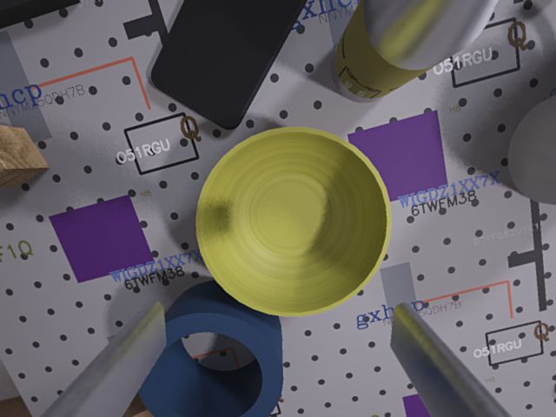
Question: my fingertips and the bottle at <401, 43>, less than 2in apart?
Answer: Nope

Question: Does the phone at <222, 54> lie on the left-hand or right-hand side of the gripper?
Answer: Left

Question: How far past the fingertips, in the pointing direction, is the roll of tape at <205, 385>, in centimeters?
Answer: Around 9.0cm

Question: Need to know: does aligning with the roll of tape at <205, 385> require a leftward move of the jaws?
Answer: Yep

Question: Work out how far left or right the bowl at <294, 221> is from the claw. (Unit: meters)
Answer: Right: 0.012m

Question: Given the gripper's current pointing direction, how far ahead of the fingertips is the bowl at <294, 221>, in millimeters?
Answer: Around 104mm

